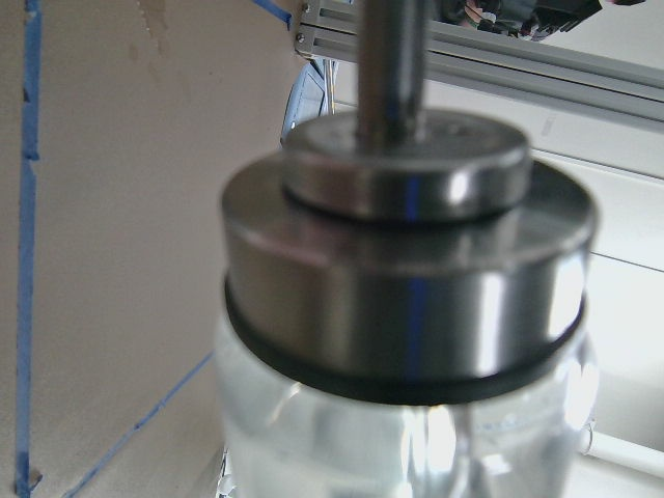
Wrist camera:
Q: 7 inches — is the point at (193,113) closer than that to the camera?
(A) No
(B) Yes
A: (A) No
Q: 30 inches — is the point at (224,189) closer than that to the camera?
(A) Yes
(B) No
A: (A) Yes
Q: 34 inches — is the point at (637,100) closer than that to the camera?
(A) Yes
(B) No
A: (A) Yes
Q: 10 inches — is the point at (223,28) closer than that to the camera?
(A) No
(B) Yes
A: (A) No
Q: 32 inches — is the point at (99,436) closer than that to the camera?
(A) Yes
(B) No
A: (A) Yes
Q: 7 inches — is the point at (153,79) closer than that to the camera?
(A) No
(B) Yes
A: (A) No
